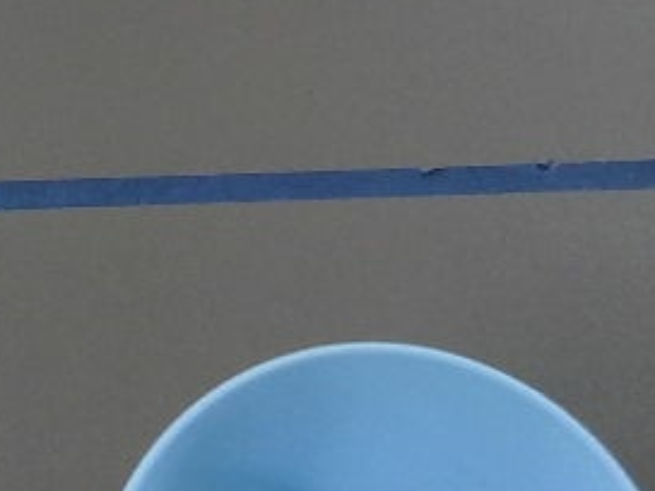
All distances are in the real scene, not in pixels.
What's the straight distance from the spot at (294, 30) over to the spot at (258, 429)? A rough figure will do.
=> ~181 mm
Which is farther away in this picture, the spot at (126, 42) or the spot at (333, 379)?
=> The spot at (126, 42)
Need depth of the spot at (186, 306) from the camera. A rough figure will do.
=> ~273 mm
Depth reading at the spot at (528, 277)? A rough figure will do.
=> ~282 mm
